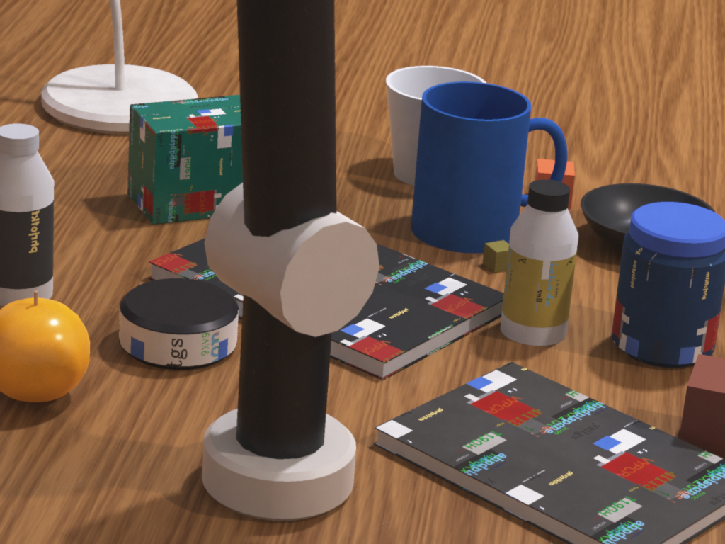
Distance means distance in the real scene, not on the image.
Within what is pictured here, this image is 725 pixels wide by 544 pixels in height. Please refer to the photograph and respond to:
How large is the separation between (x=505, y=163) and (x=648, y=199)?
163 mm

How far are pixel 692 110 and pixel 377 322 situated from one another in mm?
611

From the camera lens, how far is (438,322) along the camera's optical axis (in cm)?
161.7

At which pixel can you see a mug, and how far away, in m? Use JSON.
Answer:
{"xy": [474, 163], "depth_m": 1.735}

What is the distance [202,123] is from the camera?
1.76m

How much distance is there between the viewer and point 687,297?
157.9cm

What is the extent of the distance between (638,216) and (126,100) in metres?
0.57

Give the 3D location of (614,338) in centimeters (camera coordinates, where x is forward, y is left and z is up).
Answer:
(162.5, -18.7, -4.9)

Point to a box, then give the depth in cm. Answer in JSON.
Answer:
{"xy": [184, 156], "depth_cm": 176.1}

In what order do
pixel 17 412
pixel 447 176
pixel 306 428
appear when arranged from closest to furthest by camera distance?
pixel 306 428 → pixel 17 412 → pixel 447 176

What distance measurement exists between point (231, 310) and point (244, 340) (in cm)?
20.4

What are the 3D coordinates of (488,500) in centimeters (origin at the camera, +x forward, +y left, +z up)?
(141.8, -8.1, -14.7)

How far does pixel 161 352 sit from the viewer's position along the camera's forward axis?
60.77 inches

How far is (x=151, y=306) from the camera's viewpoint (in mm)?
1563

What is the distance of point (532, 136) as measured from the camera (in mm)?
2012

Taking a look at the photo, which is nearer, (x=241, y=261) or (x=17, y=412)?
(x=241, y=261)

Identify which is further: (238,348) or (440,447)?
(238,348)

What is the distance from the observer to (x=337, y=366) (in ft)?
5.17

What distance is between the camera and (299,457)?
1383 millimetres
